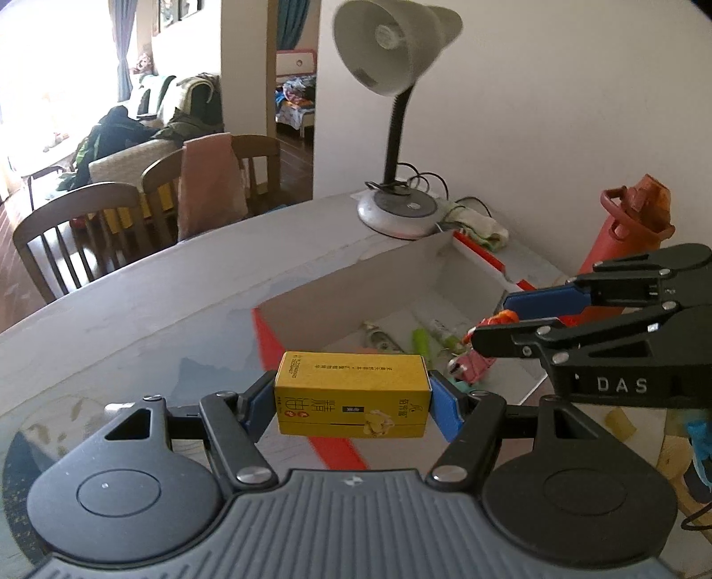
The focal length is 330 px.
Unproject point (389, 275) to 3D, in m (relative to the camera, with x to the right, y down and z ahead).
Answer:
(0.044, -0.024, 0.390)

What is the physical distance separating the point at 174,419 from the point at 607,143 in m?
0.69

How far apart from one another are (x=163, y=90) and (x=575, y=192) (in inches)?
111.53

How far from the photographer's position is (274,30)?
1.49 metres

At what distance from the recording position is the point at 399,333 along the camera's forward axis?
16.47 inches

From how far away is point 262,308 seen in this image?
0.976ft

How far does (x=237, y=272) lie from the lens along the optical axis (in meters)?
0.48

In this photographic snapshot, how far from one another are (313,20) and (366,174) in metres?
4.54

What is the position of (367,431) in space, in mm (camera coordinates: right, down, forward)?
(7, 60, 138)

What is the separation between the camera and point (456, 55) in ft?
1.86

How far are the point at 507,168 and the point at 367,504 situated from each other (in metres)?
0.72

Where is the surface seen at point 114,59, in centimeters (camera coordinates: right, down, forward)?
(-301.2, -299.2, 256.1)

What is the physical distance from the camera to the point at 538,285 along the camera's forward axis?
0.52 metres

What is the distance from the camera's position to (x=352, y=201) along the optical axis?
666mm

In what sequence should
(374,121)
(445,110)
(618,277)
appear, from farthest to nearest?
1. (374,121)
2. (445,110)
3. (618,277)

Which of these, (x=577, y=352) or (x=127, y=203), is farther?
(x=127, y=203)

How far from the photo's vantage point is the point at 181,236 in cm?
92.8

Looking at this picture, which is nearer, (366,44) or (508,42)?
(366,44)

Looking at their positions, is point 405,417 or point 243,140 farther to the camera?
point 243,140

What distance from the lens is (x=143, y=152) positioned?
137.4cm

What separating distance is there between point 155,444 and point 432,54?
0.42 metres

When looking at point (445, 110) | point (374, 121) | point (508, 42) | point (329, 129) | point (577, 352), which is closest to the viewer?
point (577, 352)

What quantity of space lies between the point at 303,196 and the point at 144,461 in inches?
93.08
